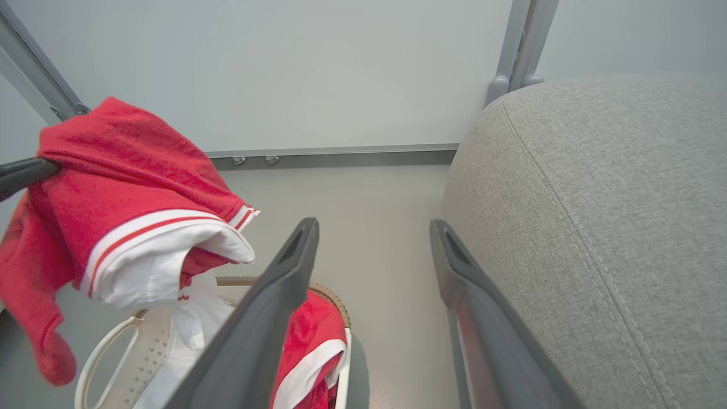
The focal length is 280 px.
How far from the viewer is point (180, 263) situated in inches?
6.86

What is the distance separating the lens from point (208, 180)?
227mm

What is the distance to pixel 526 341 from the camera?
0.061 meters

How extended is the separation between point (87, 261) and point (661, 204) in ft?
1.162

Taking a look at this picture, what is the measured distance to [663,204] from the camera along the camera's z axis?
0.558 feet

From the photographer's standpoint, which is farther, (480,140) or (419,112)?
(419,112)

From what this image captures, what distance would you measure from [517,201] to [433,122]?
43.8 cm

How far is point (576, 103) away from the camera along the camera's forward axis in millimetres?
260

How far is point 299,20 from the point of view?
50.0cm

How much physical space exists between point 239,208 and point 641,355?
276 millimetres

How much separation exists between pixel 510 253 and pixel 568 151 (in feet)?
0.315

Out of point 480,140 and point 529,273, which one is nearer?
point 529,273

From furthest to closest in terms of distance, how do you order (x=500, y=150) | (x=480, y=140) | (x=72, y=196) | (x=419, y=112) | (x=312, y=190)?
1. (x=312, y=190)
2. (x=419, y=112)
3. (x=480, y=140)
4. (x=500, y=150)
5. (x=72, y=196)

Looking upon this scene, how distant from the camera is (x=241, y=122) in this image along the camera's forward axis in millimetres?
661

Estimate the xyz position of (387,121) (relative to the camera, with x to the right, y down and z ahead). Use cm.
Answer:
(5.7, -18.8, 63.7)

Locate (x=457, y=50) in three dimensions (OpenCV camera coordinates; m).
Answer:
(0.179, -0.290, 0.522)

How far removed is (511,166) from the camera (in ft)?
0.845

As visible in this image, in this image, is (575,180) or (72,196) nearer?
(72,196)

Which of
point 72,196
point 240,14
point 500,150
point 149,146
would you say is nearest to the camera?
point 72,196

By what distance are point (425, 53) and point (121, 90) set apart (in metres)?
0.675

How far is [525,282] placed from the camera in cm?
20.5

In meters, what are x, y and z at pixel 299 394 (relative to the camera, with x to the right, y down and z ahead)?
(-0.057, 0.172, 0.249)

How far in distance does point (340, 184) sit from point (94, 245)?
0.575 meters
